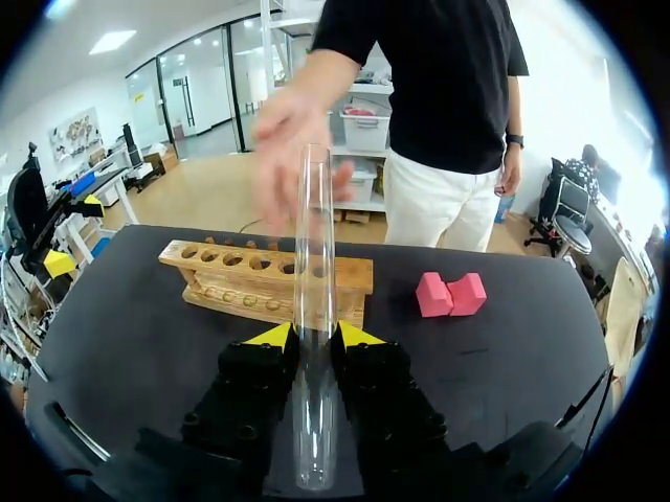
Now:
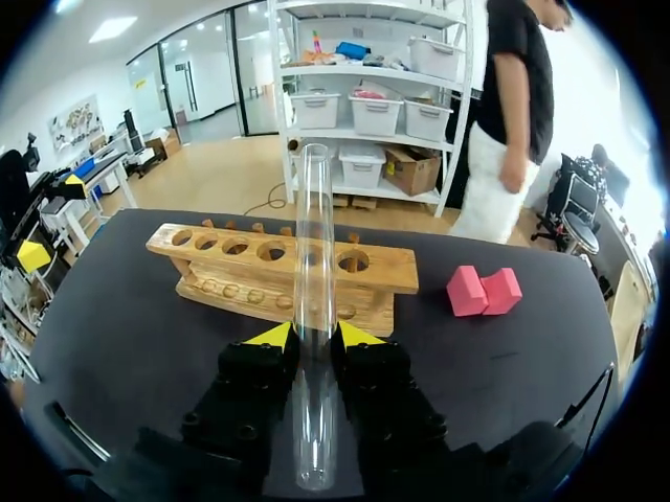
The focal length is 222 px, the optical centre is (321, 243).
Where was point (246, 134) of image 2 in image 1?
[242, 150]
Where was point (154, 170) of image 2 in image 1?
[152, 185]
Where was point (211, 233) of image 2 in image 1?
[213, 248]
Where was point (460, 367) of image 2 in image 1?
[426, 361]
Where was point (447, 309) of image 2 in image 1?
[416, 310]
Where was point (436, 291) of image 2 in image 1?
[405, 295]
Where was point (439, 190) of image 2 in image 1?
hidden
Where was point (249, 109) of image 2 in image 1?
[245, 124]
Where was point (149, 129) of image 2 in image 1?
[147, 143]
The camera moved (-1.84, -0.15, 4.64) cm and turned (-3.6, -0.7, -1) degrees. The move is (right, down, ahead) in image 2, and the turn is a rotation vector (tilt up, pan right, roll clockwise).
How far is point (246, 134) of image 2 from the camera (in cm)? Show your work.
In image 1: (242, 150)
Lens distortion: too large to triangulate
Estimated depth ≈ 306.4 cm
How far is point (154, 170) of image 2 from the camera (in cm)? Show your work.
In image 1: (152, 185)
Lens distortion: too large to triangulate
Estimated depth ≈ 257.5 cm
